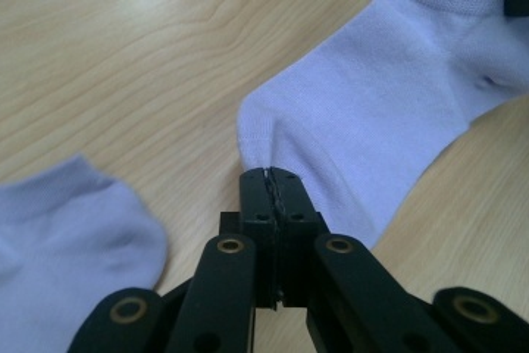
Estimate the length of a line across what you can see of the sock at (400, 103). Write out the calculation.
Physical size ≈ 8.7 cm
Endpoints: (334, 34), (443, 148)
Apparent size = √((443 - 334)² + (148 - 34)²) = 158 px
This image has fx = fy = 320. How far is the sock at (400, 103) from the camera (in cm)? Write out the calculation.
Distance from the camera = focal length × physical size / apparent size = 320 × 8.7 / 158 = 17.6 cm
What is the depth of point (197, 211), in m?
0.152
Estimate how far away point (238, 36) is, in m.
0.202
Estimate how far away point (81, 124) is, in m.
0.165
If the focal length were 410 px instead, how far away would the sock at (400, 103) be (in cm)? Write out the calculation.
Distance from the camera = focal length × physical size / apparent size = 410 × 8.7 / 158 = 22.6 cm
